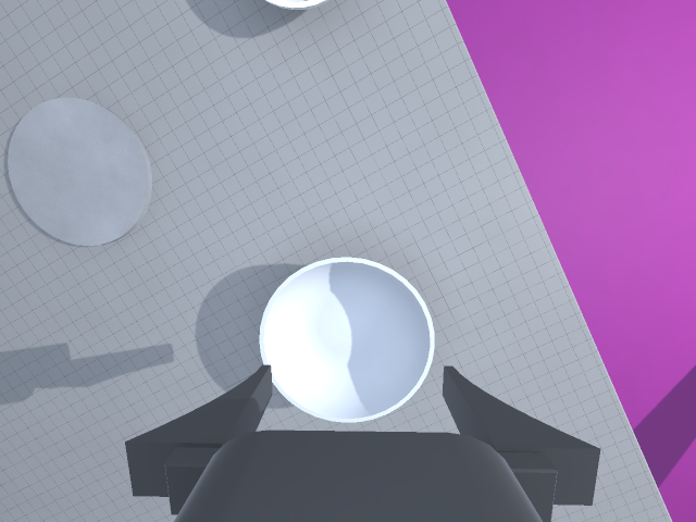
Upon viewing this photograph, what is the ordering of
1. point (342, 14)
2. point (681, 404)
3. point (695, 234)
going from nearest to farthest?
point (342, 14) < point (695, 234) < point (681, 404)

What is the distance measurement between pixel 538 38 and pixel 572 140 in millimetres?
319

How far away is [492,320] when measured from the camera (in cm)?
21.6

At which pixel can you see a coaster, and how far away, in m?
(79, 172), 0.204 m

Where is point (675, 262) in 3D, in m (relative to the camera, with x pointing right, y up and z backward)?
(1.081, -0.005, -0.933)

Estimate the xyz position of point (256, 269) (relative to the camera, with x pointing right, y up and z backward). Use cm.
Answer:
(-7.0, -0.6, -21.5)

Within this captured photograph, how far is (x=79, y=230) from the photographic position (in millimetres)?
211

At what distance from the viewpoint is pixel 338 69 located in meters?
0.192

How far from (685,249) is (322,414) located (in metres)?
1.346

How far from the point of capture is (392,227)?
20.7 centimetres

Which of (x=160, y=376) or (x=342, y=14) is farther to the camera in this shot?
(x=160, y=376)

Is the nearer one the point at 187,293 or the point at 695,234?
the point at 187,293

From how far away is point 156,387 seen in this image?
234 mm

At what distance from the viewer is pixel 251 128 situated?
0.200 m

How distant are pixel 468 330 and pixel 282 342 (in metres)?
0.141

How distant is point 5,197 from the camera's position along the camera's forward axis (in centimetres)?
21.2

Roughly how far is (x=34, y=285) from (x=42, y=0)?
202mm

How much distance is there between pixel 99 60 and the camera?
196mm

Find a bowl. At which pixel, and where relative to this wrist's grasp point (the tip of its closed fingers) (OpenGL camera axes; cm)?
[347, 339], offset (-0.4, -0.9, -9.5)
